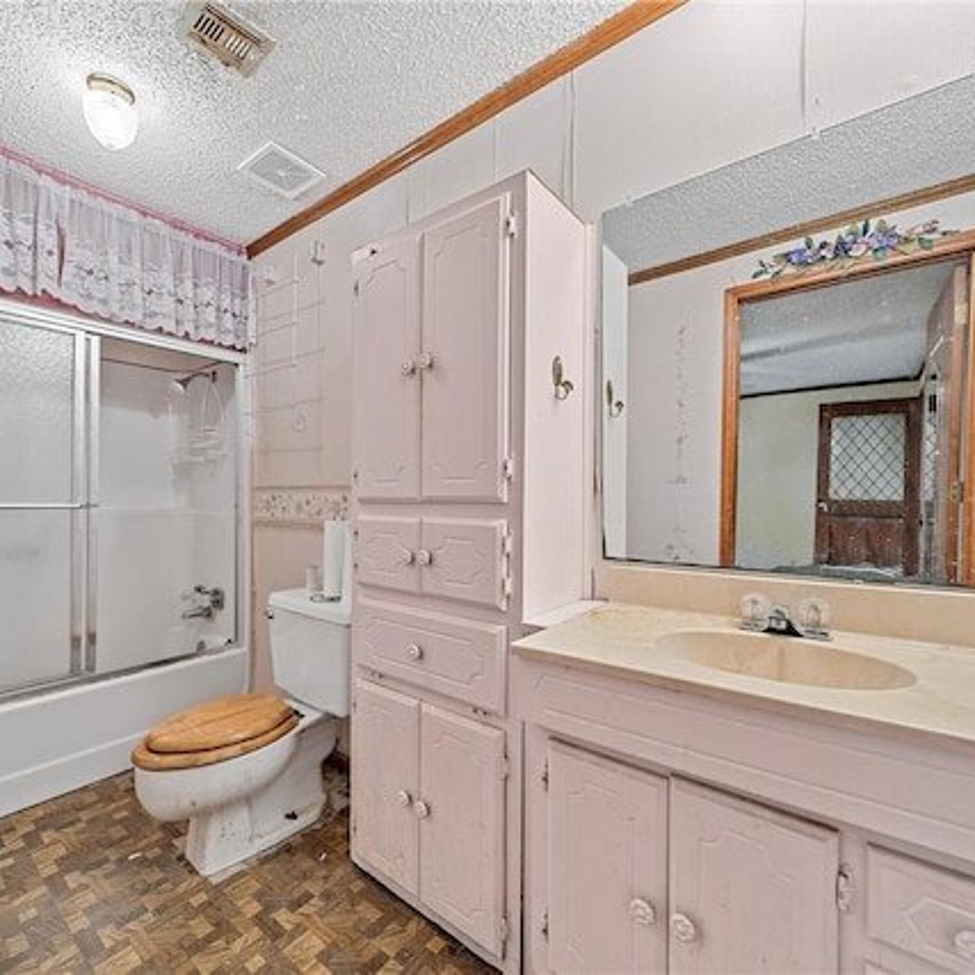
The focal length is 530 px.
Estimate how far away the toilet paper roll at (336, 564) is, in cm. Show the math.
Opposite edges: (335, 519), (333, 599)
Real span ≈ 28.7 cm
Apparent span = √((335 − 333)² + (599 − 519)²) = 80 px
Distance from the camera = focal length × real span ÷ apparent span = 530 × 28.7 ÷ 80 = 190.1 cm
